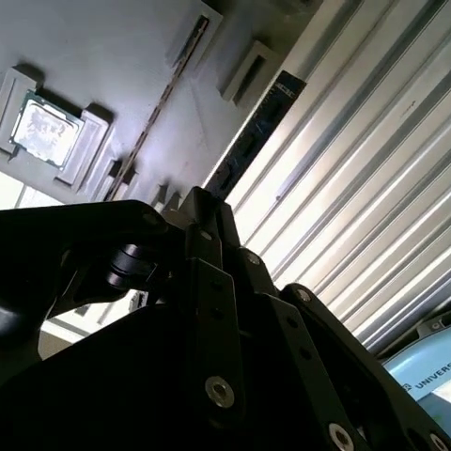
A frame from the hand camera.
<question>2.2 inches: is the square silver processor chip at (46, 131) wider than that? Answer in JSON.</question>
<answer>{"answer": false}</answer>
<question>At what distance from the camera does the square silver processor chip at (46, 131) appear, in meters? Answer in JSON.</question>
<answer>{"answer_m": 0.229}</answer>
